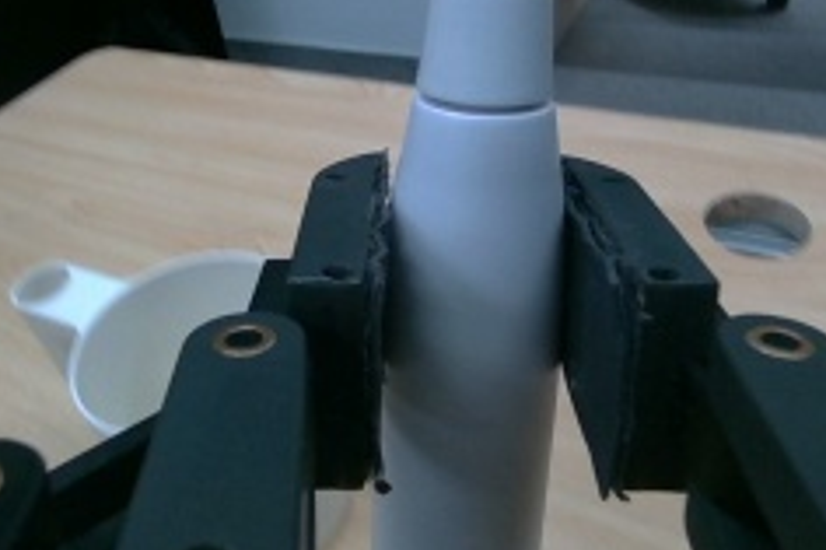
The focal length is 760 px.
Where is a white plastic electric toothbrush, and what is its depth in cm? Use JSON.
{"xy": [474, 197], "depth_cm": 8.6}
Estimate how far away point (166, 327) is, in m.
0.26
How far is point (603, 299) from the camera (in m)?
0.08
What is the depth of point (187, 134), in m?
0.53
